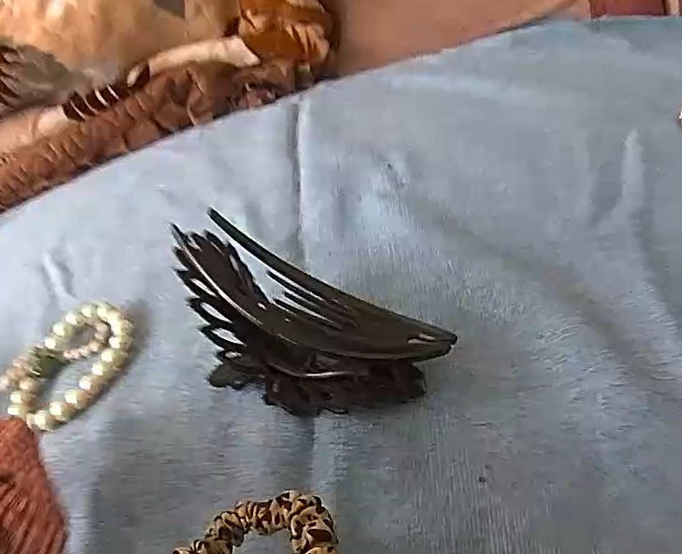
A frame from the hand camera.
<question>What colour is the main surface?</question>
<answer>Light blue</answer>
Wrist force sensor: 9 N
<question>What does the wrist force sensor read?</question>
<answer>The wrist force sensor reads 9 N.</answer>
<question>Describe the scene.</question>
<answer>A black hair clip lies in the middle of a light blue cloth. A loop of pearl-like beads is to its left, and a spotted brown scrunchie is at the bottom edge. Brown and cream patterned fabric fills the top left.</answer>
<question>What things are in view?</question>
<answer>Hair clip, pearl-like bead loop, spotted scrunchie, fabrics</answer>
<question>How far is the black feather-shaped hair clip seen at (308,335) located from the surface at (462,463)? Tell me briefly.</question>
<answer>About 6.6cm.</answer>
